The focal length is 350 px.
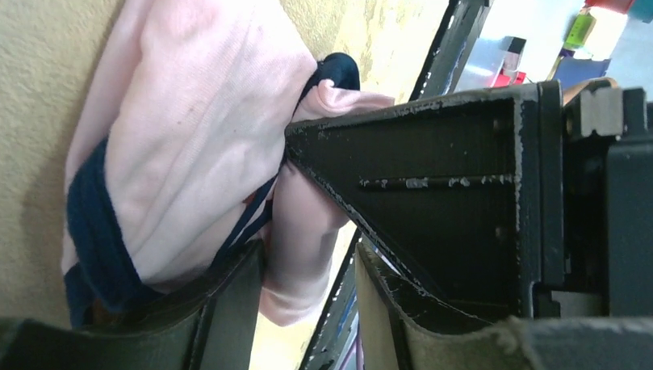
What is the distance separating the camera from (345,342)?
1.477 ft

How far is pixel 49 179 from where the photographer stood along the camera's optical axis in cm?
7.0

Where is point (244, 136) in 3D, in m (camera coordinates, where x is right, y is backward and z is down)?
(-0.025, -0.104, -0.014)

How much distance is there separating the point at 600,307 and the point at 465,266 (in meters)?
0.03

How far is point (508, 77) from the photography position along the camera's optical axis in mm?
808

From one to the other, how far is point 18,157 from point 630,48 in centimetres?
296.5

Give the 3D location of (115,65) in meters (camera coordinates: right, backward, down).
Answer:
(-0.044, -0.072, -0.025)

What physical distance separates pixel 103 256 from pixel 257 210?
0.06 meters

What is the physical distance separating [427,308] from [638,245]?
0.147ft

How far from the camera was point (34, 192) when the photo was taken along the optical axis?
68 millimetres

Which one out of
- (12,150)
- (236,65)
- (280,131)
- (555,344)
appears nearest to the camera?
(555,344)

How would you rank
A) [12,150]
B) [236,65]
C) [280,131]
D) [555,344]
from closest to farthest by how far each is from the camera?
1. [555,344]
2. [12,150]
3. [236,65]
4. [280,131]

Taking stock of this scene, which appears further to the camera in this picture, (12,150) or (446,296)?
(446,296)

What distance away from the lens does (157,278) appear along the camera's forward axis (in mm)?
98

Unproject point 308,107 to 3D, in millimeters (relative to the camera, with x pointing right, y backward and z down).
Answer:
(-6, -118, -26)

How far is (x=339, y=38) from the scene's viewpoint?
146mm

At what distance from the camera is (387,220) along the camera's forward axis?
0.359 feet

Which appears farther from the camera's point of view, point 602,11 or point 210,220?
point 602,11

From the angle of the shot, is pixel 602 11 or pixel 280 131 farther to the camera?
pixel 602 11

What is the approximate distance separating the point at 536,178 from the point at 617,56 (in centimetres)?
286.4

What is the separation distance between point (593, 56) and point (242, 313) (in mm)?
2825

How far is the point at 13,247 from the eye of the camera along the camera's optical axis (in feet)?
0.23

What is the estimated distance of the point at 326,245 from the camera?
0.14m
